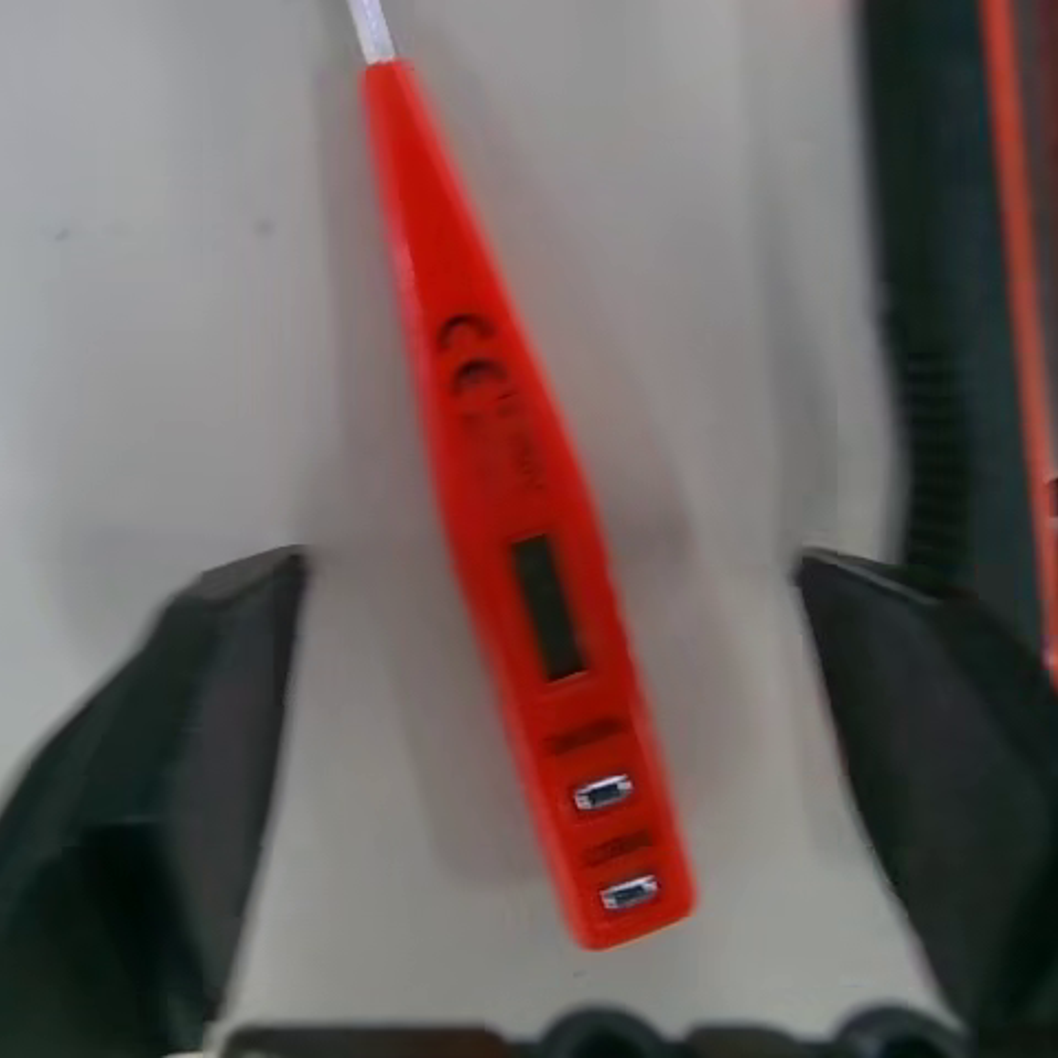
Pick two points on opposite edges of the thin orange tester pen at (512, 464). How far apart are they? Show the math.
Actual size ≈ 1.5 cm
Endpoints: (434, 486), (570, 449)
Apparent size = √((570 - 434)² + (486 - 449)²) = 141 px
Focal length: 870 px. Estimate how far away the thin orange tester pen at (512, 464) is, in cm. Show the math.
Depth = focal length · actual size / apparent size = 870 · 1.5 / 141 = 9.3 cm
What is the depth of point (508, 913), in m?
0.109
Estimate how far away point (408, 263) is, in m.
0.088
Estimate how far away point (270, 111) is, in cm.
8.8
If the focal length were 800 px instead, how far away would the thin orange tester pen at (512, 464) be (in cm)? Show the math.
Depth = focal length · actual size / apparent size = 800 · 1.5 / 141 = 8.5 cm
